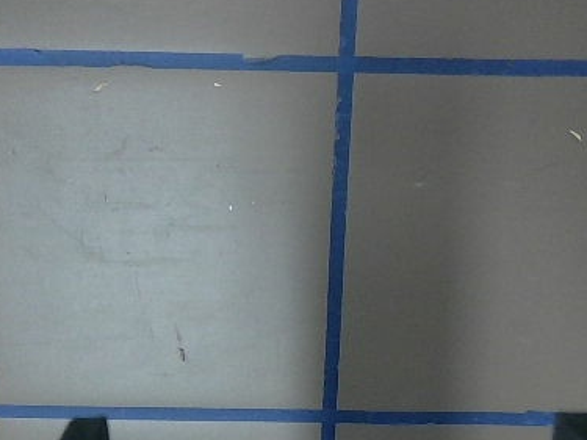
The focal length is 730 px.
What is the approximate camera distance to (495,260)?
19.14 inches

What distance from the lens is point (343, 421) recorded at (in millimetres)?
508

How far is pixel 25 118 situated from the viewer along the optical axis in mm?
457

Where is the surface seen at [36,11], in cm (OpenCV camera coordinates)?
(-15.5, -12.6, 44.4)

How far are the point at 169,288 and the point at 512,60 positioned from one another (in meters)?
0.262

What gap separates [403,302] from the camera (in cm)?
49.0

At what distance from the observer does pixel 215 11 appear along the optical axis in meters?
0.447

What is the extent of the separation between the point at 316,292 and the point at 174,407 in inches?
5.09

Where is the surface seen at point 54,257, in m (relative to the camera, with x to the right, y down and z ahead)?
(-0.157, 0.025, 0.477)

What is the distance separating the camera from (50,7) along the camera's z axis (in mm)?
444

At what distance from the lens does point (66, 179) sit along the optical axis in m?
0.466

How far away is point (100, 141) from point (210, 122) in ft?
0.231

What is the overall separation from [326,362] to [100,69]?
241 mm

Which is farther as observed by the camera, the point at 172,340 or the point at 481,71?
the point at 172,340

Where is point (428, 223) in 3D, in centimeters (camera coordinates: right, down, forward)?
(8.7, 0.2, 47.9)

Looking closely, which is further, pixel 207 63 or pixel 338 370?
pixel 338 370

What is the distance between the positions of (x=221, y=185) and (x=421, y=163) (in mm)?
129

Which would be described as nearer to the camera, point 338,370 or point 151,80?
point 151,80

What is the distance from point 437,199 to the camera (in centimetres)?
47.6

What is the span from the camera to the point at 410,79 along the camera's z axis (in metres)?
0.459

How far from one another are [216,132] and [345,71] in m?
0.088
